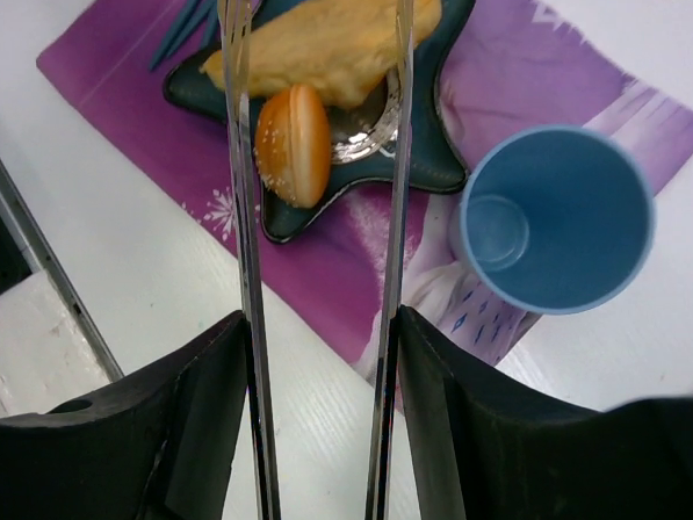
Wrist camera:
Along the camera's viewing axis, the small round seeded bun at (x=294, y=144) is 26.4 centimeters out.
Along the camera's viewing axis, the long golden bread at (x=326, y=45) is 28.3 centimeters out.
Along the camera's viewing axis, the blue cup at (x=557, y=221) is 28.7 centimeters out.
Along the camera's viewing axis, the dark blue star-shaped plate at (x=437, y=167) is 30.5 centimeters out.
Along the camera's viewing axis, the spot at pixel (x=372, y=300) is 33.5 centimeters out.
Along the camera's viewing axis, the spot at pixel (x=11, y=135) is 35.9 centimeters out.
